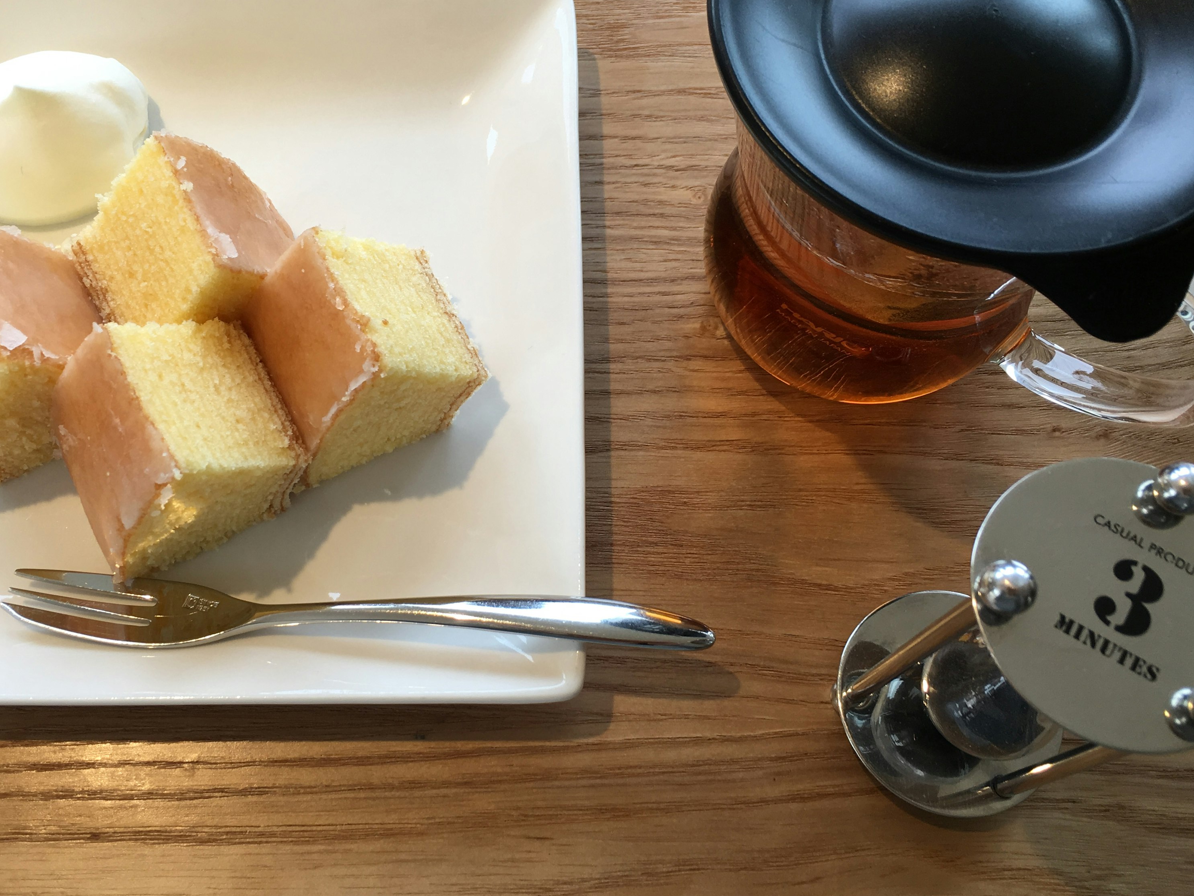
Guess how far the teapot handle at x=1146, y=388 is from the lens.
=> Around 27.4 centimeters
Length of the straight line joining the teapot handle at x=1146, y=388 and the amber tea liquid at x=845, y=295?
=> Around 6.9 centimeters
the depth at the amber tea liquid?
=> Around 26.0 centimeters
